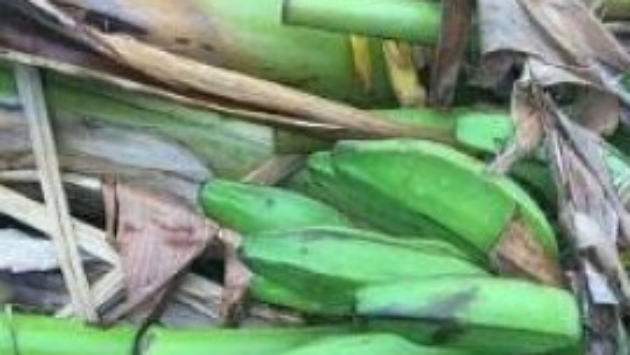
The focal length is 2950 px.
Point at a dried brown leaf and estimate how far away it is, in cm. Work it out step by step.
Pixel: (54, 190)
Edge pixels: (22, 66), (85, 318)
Apparent size = √((85 - 22)² + (318 - 66)²) = 260 px
Actual size ≈ 16.7 cm
Distance from the camera = focal length × actual size / apparent size = 2950 × 16.7 / 260 = 189.5 cm
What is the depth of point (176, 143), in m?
1.926
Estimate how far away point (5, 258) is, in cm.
189.2
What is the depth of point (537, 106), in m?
1.819
